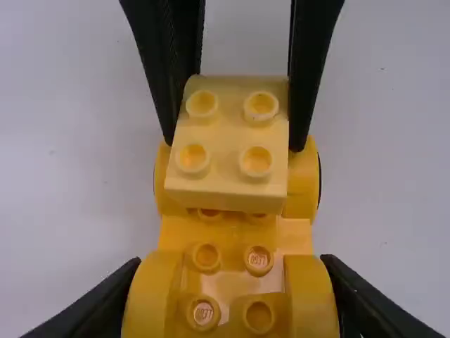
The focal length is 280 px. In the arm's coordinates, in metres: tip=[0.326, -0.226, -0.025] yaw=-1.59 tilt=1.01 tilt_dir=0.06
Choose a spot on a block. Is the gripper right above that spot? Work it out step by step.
Block: at (227, 165)
Spot straight below the gripper: (232, 271)
Error right in the image: about 0.003 m
Error up in the image: about 0.021 m
Image right, in the arm's axes = (cos(yaw), sin(yaw)) = (cos(-1.59), sin(-1.59)) = (-0.019, -1.000)
Image up, in the arm's axes = (-sin(yaw), cos(yaw)) = (1.000, -0.019)
Move = error right * image right + error up * image up = 0.003 * (-0.019, -1.000) + 0.021 * (1.000, -0.019) = (0.021, -0.003) m
New position = tip + move = (0.326, -0.226) + (0.021, -0.003) = (0.347, -0.229) m
Distance to move = sqrt(0.021^2 + (-0.003)^2) = 0.021 m
Lined up (within 0.02 m)? 0.021 >= 0.02, so no
